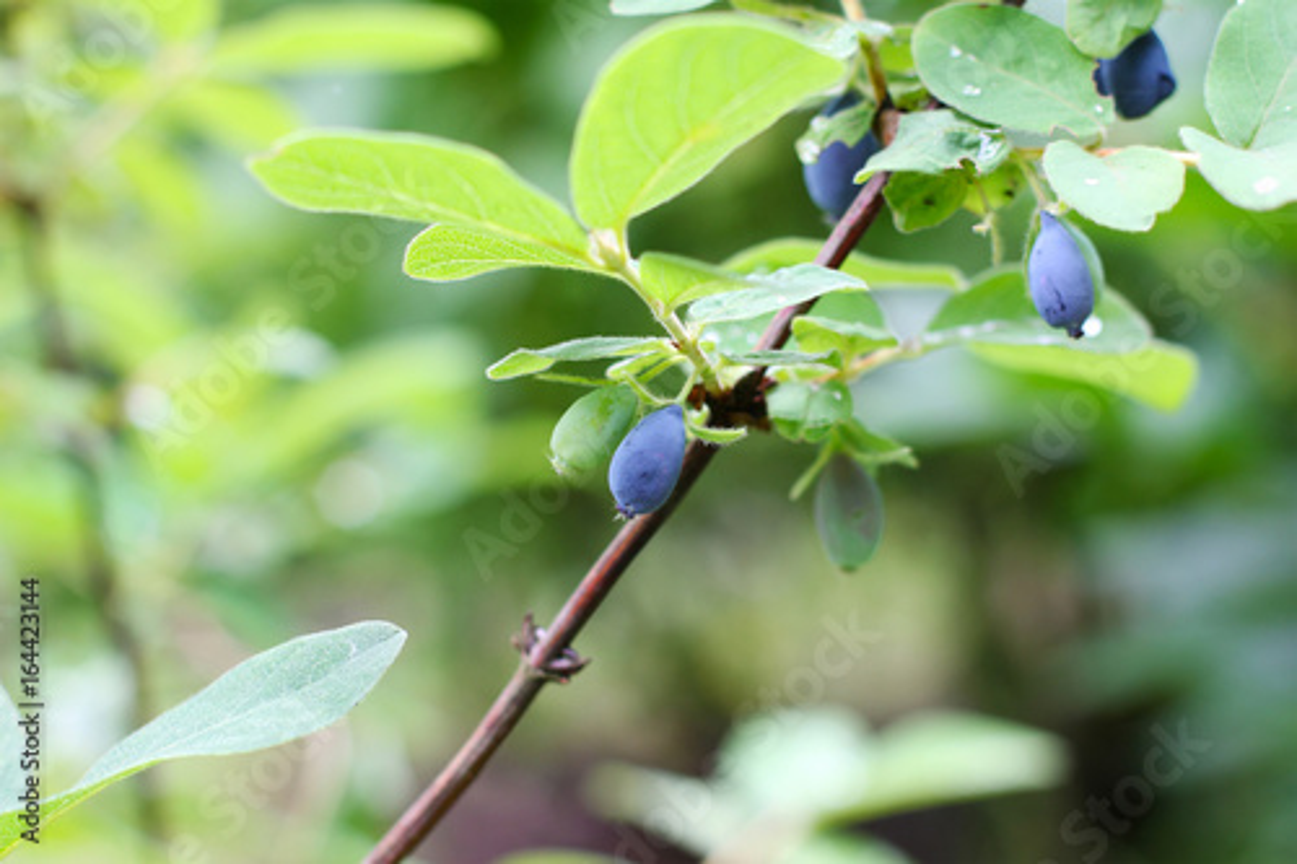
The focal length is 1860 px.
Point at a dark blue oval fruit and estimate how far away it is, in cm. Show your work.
Pixel: (1059, 278)
Edges: (1046, 214), (1075, 338)
Size in the image = sqrt((1075 - 1046)^2 + (338 - 214)^2) = 127 px
Real size: about 1.6 cm
Distance = focal length * real size / size in the image = 1860 * 1.6 / 127 = 23.4 cm
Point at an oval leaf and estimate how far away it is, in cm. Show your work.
Pixel: (683, 110)
Edges: (571, 185), (795, 37)
Size in the image = sqrt((795 - 571)^2 + (185 - 37)^2) = 268 px
Real size: about 3.0 cm
Distance = focal length * real size / size in the image = 1860 * 3.0 / 268 = 20.8 cm
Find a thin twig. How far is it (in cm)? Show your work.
Pixel: (600, 582)
Edges: (392, 862), (891, 110)
Size in the image = sqrt((891 - 392)^2 + (862 - 110)^2) = 902 px
Real size: about 11.6 cm
Distance = focal length * real size / size in the image = 1860 * 11.6 / 902 = 23.9 cm
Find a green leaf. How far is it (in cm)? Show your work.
Pixel: (429, 195)
Edges: (255, 159), (584, 240)
Size in the image = sqrt((584 - 255)^2 + (240 - 159)^2) = 339 px
Real size: about 4.0 cm
Distance = focal length * real size / size in the image = 1860 * 4.0 / 339 = 21.9 cm
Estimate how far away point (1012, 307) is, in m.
0.286
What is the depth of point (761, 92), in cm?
20.5
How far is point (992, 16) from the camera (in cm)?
24.2
